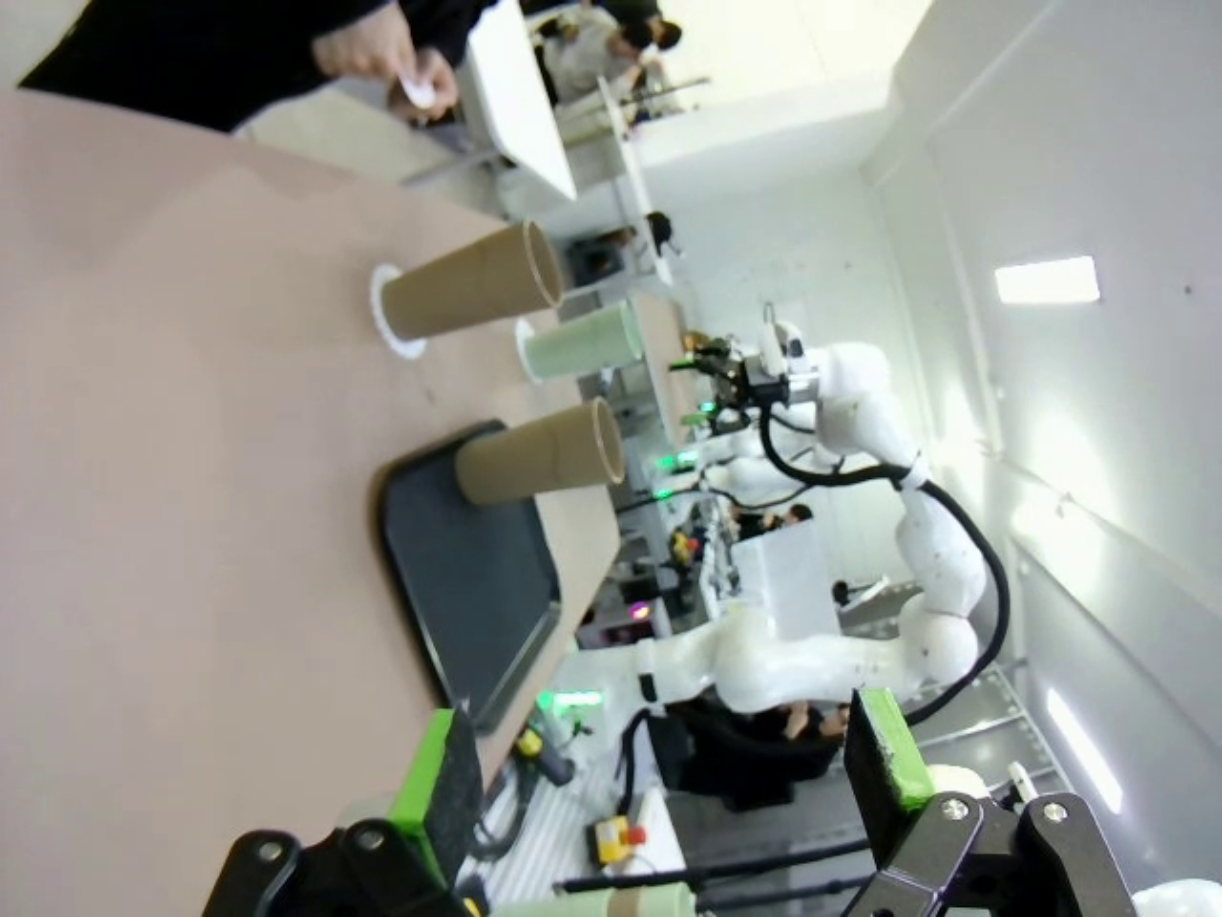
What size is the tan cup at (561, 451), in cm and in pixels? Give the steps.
Real size ~ 17.0 cm
Edges: (459, 477), (618, 438)
Apparent size = sqrt((618 - 459)**2 + (477 - 438)**2) = 164 px
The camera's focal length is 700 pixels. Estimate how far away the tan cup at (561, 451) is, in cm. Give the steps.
Depth = focal length * real size / apparent size = 700 * 17.0 / 164 = 72.6 cm
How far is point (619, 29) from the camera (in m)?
3.127
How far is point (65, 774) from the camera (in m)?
0.226
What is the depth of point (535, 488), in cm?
69.0
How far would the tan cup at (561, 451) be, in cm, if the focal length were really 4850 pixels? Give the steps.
Depth = focal length * real size / apparent size = 4850 * 17.0 / 164 = 502.7 cm
